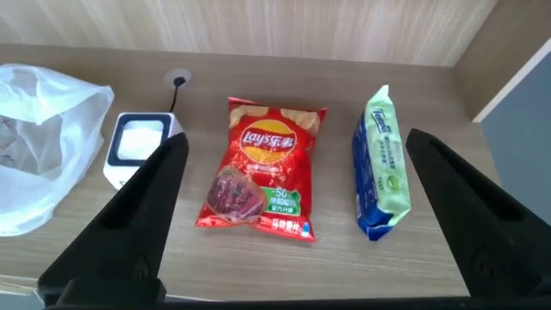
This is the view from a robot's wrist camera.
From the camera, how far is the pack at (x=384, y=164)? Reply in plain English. From the viewpoint of this photo, the pack at (x=384, y=164) is 36.0 centimetres away.
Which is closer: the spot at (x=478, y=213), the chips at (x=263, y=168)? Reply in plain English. Depth-wise, of the spot at (x=478, y=213) and the chips at (x=263, y=168), the nearer is the spot at (x=478, y=213).
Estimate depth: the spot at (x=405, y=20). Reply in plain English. Looking through the camera, the spot at (x=405, y=20) is about 52.6 centimetres away.
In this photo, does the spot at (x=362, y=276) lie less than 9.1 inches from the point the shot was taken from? nope
